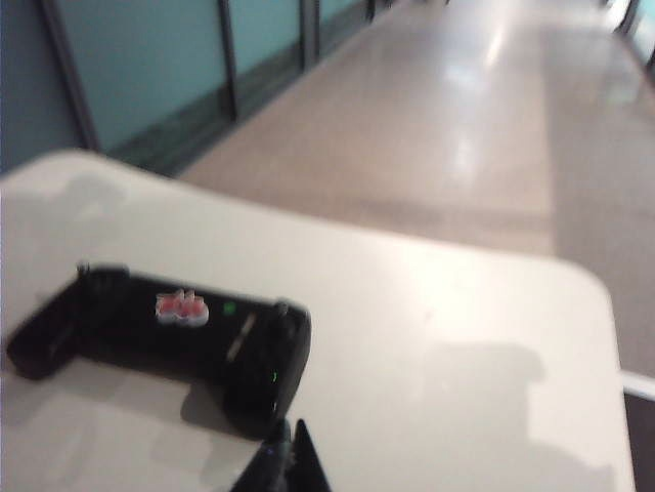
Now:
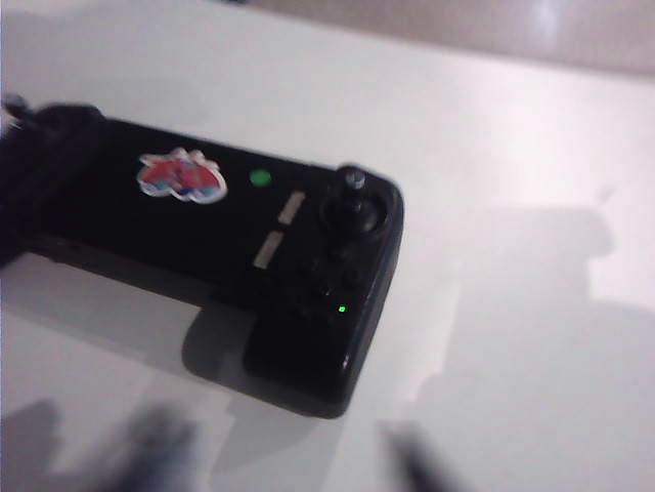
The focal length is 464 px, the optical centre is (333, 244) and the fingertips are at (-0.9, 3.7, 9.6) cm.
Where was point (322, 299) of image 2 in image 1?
[264, 371]
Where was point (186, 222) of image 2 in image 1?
[186, 333]
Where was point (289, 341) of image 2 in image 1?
[246, 393]
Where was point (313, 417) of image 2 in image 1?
[257, 441]
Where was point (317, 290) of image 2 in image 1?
[262, 367]
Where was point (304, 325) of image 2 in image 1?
[255, 385]
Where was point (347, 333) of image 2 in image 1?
[277, 388]
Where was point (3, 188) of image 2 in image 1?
[76, 316]
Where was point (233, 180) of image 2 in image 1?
[213, 307]
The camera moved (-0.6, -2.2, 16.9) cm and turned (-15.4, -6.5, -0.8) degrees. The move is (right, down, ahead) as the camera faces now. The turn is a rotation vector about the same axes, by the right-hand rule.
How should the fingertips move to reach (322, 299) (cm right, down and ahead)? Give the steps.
Same point in image 1: (264, 371)
Lens distortion: small
Corrected for the turn = (264, 371) rotated by (15.4, 6.5, 0.8) degrees = (318, 242)
Disparity in y = 242 − 299 = -57 px
Pixels from centre = 242 − 244 = -2 px
Depth = (focal length × move down − pixels from centre × move ahead) ÷ disparity = (464 × (-2.2) − (-2) × 16.9) ÷ (-57) = (-1020.8 − (-33.8)) ÷ (-57) = -987 ÷ (-57) = 17.3 cm
Right of the camera = (x − centre x) × depth ÷ focal length = (322 − 333) × 17.3 ÷ 464 = -0.4 cm
Down from the camera = (y − centre y) × depth ÷ focal length = (299 − 244) × 17.3 ÷ 464 = 2.1 cm
Offset = (right, down, depth) − fingertips = (-0.4, 2.1, 17.3) − (-0.9, 3.7, 9.6) = (0.5, -1.6, 7.7) cm
Between the fingers? no
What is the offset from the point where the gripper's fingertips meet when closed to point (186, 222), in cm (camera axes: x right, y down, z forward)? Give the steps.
Same point in image 1: (186, 333)
Lens distortion: small
Corrected for the turn = (186, 333) rotated by (15.4, 6.5, 0.8) degrees = (244, 205)
Disparity in x = 244 − 186 = 58 px
Pixels from centre = 244 − 333 = -89 px
Depth = (focal length × move right − pixels from centre × move ahead) ÷ disparity = (464 × (-0.6) − (-89) × 16.9) ÷ 58 = (-278.4 − (-1504.1)) ÷ 58 = 1225.7 ÷ 58 = 21.1 cm
Right of the camera = (x − centre x) × depth ÷ focal length = (186 − 333) × 21.1 ÷ 464 = -6.7 cm
Down from the camera = (y − centre y) × depth ÷ focal length = (222 − 244) × 21.1 ÷ 464 = -1.0 cm
Offset = (right, down, depth) − fingertips = (-6.7, -1.0, 21.1) − (-0.9, 3.7, 9.6) = (-5.8, -4.7, 11.5) cm
Between the fingers? no
